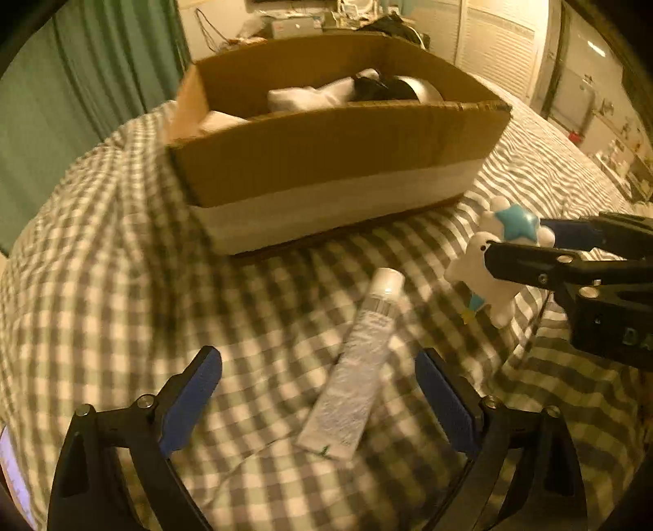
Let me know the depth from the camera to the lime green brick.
This photo doesn't show any lime green brick.
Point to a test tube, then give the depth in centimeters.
I can't find the test tube in this picture.
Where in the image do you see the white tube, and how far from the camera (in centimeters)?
(355,363), 13.3 centimetres
